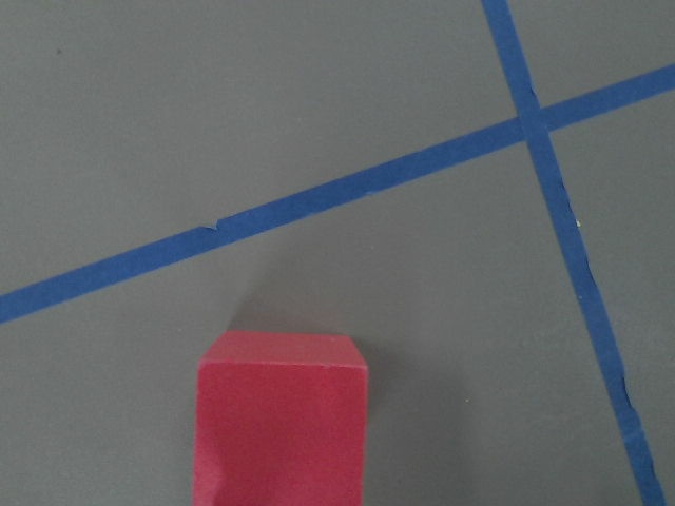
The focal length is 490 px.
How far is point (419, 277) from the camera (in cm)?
19.4
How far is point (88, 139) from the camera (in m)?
0.181
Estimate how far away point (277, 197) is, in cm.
18.8
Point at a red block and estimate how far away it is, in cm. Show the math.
Position in the image: (280, 434)
Edges: (196, 417), (365, 423)
Apparent size = √((365 − 196)² + (423 − 417)²) = 169 px
True size ≈ 4.9 cm
Depth = focal length × true size / apparent size = 490 × 4.9 / 169 = 14.2 cm
